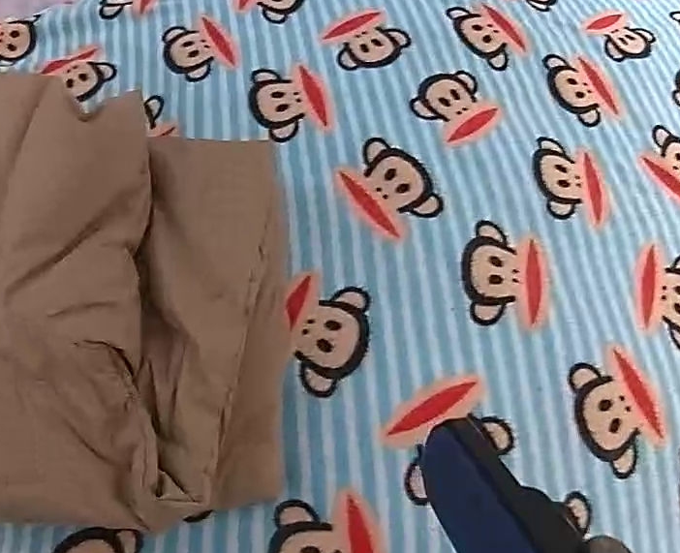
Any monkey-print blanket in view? yep
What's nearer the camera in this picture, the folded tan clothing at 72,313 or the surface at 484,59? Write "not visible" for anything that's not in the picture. the folded tan clothing at 72,313
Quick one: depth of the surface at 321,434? 14.6 inches
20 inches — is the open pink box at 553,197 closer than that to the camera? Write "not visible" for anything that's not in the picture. not visible
